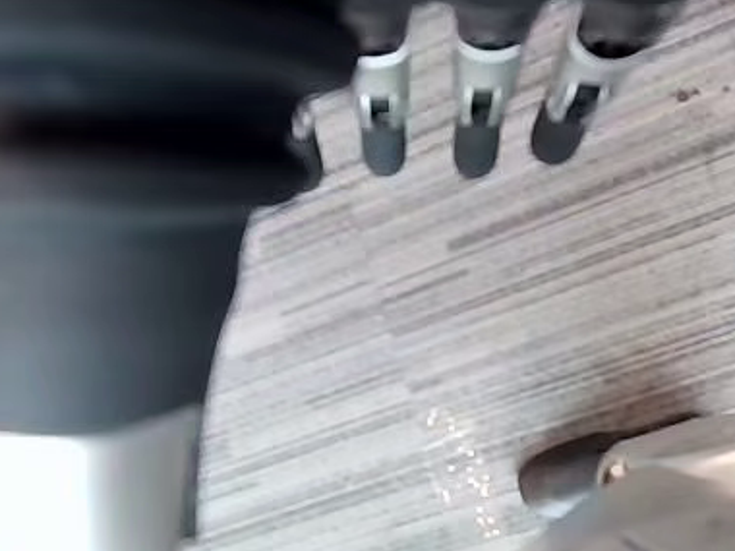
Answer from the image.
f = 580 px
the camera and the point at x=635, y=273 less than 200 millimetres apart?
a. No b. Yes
a
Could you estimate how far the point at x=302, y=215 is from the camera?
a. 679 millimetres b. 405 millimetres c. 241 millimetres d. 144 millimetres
a
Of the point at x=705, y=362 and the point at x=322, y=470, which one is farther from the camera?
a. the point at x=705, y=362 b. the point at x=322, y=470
b
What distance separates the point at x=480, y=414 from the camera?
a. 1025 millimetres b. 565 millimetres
b
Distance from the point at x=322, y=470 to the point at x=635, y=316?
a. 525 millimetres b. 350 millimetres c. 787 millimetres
b
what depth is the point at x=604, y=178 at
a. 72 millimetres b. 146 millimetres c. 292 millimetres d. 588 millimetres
d
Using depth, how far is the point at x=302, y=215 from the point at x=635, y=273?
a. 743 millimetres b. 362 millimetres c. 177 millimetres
b
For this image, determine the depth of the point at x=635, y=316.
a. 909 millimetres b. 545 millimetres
b
